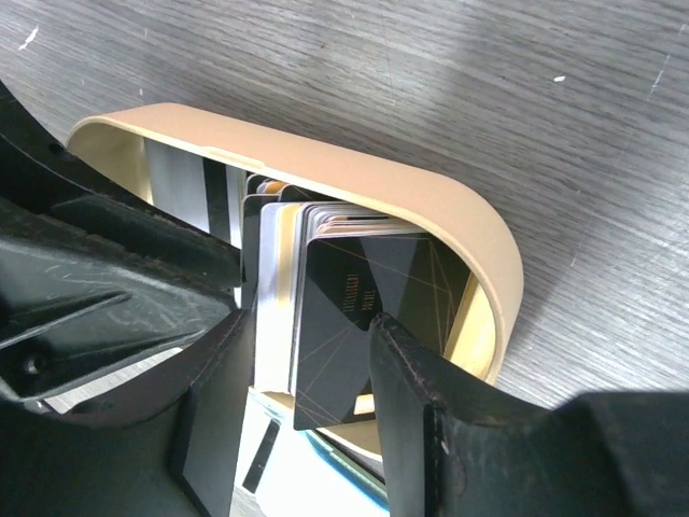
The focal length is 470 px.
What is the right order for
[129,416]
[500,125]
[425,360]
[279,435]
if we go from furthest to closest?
[279,435] > [500,125] > [425,360] > [129,416]

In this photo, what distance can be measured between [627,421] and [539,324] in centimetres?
14.2

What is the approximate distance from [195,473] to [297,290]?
0.073m

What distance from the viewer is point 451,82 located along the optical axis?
0.146 meters

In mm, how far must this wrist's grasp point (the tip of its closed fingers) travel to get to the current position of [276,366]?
23

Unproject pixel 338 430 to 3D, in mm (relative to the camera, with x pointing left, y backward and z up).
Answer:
(2, -175, -65)

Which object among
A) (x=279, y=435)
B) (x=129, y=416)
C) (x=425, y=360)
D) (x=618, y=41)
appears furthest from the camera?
(x=279, y=435)

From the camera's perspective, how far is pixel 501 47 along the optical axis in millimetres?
136

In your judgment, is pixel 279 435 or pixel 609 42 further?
pixel 279 435

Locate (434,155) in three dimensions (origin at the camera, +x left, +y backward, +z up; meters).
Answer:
(-0.030, -0.158, 0.034)

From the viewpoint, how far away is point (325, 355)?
0.496ft

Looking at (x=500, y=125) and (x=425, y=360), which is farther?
(x=500, y=125)

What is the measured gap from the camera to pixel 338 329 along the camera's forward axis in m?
0.146

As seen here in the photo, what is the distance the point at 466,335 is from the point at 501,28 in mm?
92

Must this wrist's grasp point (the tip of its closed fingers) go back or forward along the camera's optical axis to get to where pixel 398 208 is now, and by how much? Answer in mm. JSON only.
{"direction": "back", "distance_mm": 26}

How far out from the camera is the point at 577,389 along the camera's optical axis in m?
0.170

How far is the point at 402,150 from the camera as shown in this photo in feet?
0.535

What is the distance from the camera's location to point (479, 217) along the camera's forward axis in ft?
0.464

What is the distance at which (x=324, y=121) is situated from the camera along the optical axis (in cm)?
17.2

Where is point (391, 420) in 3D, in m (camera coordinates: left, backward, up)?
(-0.010, -0.101, -0.035)

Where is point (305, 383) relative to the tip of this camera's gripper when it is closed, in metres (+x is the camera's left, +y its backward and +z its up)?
(0.002, -0.008, -0.023)

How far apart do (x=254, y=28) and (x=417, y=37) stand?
0.063m

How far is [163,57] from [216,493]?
6.99 inches

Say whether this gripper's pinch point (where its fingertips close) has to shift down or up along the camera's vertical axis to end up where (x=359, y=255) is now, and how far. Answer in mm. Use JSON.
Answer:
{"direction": "up", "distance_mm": 21}

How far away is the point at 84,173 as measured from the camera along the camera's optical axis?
15.8cm

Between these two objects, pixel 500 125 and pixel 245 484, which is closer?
pixel 500 125
